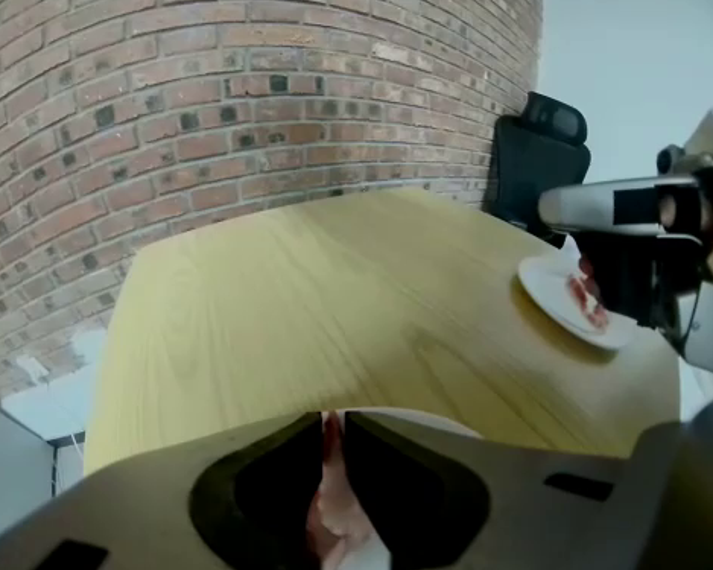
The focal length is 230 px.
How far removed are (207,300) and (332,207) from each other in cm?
27.7

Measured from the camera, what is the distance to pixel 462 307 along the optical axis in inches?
7.96

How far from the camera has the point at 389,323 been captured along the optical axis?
183 mm

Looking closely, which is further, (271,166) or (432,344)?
(271,166)

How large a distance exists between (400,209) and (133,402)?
43.9 centimetres

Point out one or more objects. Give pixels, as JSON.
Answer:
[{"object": "pink shrimp", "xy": [332, 494]}, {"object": "black office chair", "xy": [534, 160]}, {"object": "brick wall", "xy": [221, 90]}]

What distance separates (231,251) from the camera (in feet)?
0.875

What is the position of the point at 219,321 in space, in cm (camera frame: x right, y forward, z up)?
(-11.6, 17.2, -3.0)

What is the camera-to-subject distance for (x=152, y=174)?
35.9 centimetres

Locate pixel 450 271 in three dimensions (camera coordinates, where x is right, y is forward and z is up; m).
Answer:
(0.105, 0.249, 0.016)

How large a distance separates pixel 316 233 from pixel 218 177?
34.9cm

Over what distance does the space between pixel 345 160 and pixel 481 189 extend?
776 mm

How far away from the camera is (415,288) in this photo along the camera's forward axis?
221 mm

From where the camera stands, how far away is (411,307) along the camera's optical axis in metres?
0.199

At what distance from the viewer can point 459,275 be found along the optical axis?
0.796ft

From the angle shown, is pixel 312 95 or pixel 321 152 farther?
pixel 321 152

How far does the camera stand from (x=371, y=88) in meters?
0.525

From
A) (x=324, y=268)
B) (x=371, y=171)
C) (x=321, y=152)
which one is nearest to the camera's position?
(x=324, y=268)
